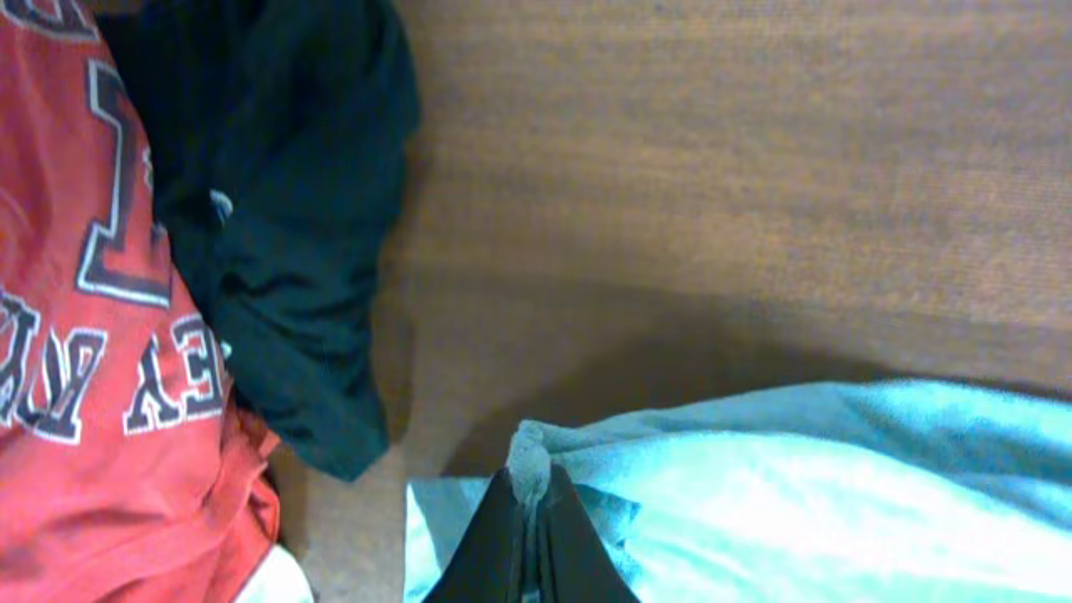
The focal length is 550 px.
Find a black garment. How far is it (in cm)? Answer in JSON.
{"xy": [270, 81], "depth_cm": 23.5}
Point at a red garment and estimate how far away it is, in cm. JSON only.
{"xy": [139, 503], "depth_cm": 22.2}
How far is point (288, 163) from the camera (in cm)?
24.2
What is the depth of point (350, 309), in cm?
25.4
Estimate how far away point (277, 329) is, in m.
0.246
